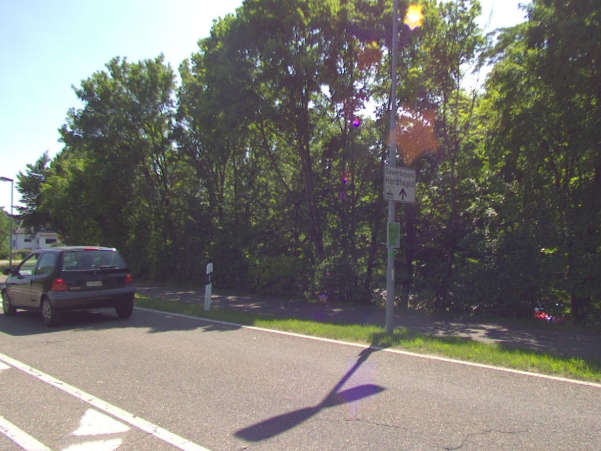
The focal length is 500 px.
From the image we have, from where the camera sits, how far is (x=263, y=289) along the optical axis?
18.3 meters

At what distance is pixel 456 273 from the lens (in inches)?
518

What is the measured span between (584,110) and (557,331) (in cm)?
433

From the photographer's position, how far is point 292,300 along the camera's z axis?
1674 centimetres

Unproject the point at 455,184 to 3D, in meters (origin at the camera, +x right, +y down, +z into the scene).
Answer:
(4.57, -1.17, 14.69)

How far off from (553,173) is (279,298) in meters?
9.54

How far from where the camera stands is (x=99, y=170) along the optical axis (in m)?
23.0

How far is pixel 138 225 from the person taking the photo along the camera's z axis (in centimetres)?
2813

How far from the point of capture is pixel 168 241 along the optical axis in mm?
25812

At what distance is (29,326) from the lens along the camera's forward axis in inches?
363

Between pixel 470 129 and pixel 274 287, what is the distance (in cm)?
844

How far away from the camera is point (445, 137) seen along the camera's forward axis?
13917 mm

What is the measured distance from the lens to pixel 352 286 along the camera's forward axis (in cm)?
1554

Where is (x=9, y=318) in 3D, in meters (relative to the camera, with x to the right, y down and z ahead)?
(-5.85, 1.83, 10.48)

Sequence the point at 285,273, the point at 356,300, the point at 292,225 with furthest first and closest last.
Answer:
the point at 292,225, the point at 285,273, the point at 356,300

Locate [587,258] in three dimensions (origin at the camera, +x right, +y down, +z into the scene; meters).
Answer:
(6.21, 0.69, 10.58)

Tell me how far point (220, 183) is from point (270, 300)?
9.19 metres

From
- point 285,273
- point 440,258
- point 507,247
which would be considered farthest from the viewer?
point 285,273

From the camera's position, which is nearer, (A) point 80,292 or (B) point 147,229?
(A) point 80,292

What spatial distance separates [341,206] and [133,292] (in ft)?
32.5

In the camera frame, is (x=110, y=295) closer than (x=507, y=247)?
Yes

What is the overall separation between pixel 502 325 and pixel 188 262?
50.9ft

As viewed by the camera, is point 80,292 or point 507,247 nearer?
point 80,292
